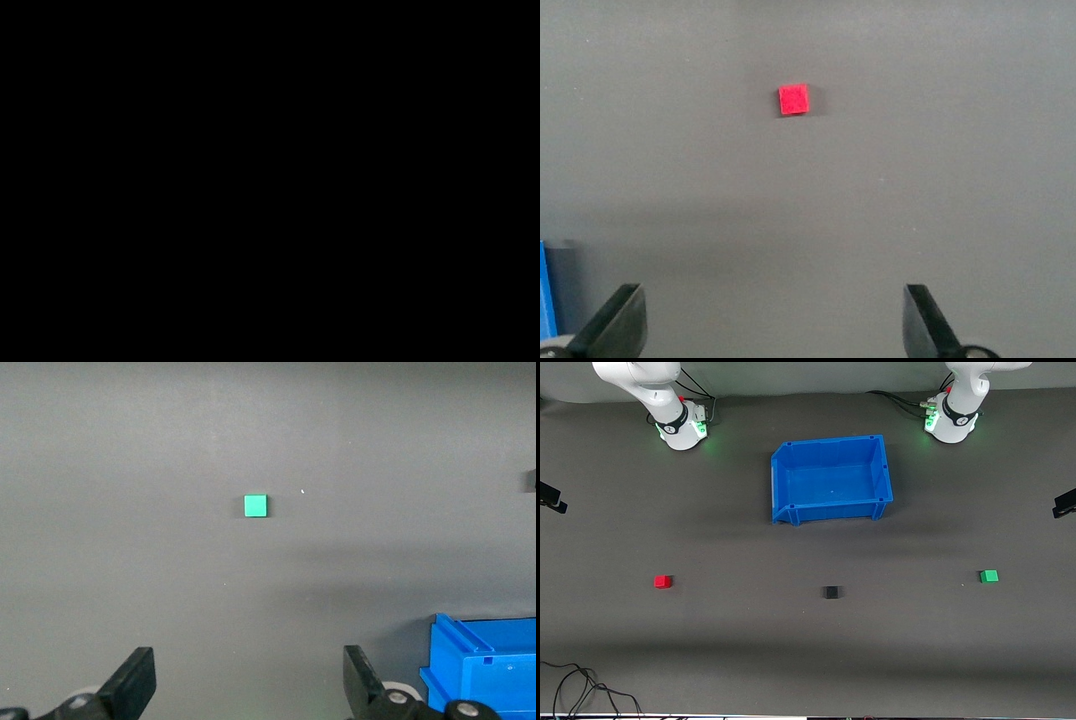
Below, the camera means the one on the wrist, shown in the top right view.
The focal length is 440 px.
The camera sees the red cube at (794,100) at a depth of 58 centimetres.
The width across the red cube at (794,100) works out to 4 centimetres.
